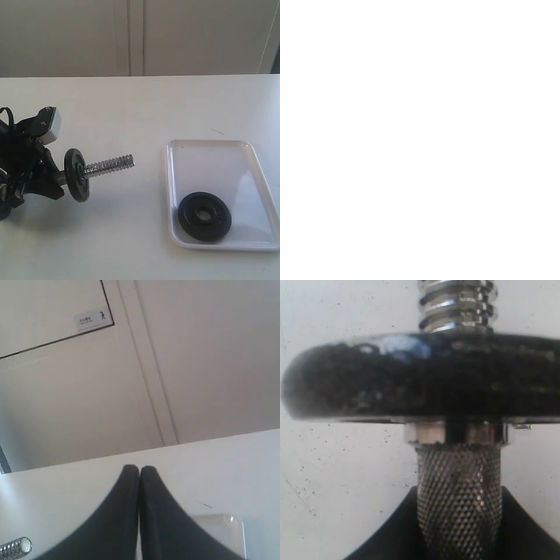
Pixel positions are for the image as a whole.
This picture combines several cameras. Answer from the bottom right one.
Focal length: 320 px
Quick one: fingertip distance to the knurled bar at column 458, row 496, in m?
0.041 meters
